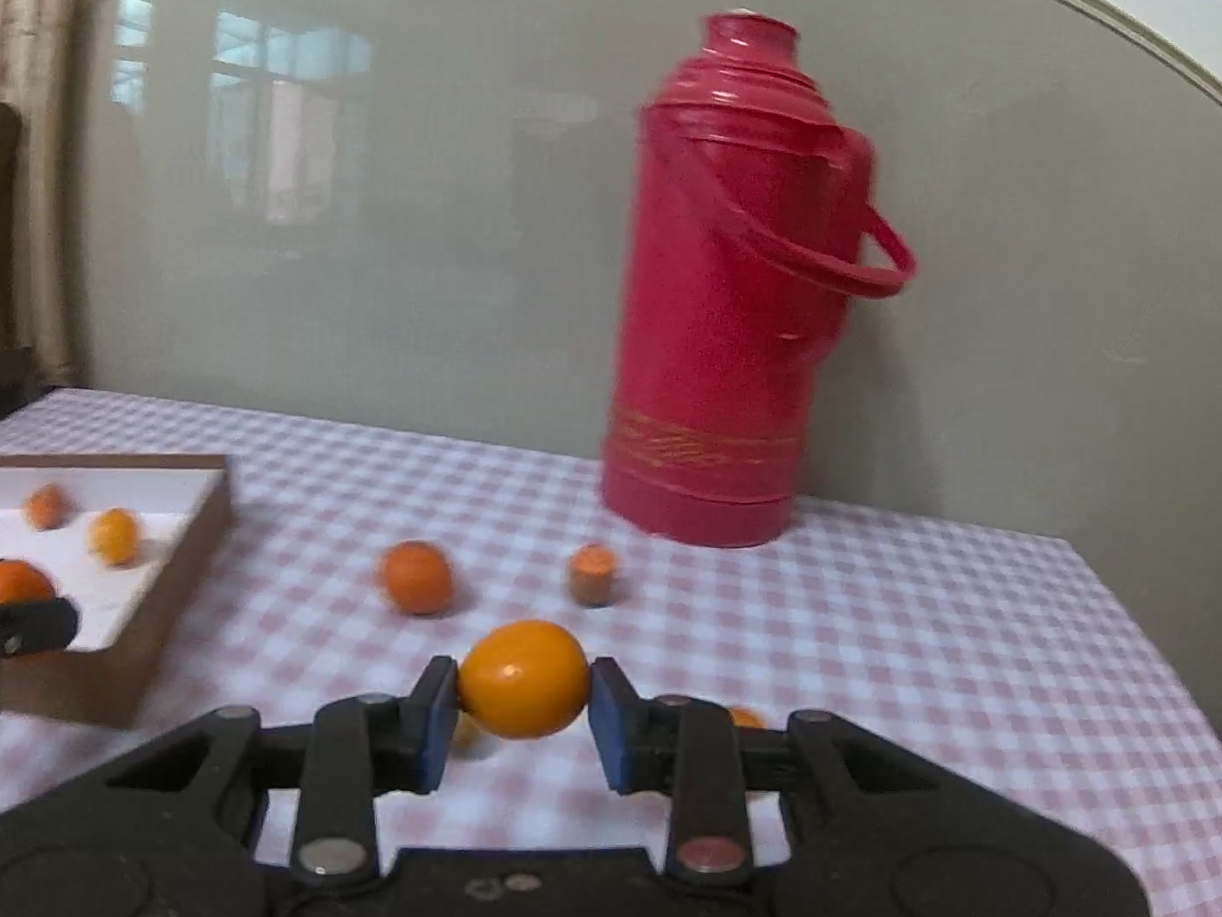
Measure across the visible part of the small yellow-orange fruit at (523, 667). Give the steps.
Actual size: about 2.6 cm
Endpoints: (523, 620), (523, 739)
Apparent size = 739 - 620 = 119 px
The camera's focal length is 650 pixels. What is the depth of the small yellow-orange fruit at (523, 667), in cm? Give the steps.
Distance = focal length * actual size / apparent size = 650 * 2.6 / 119 = 14.2 cm
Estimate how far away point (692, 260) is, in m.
0.364
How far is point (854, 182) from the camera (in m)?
0.287
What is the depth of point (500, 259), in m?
0.531
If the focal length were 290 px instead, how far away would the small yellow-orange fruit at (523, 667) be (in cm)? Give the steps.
Distance = focal length * actual size / apparent size = 290 * 2.6 / 119 = 6.3 cm
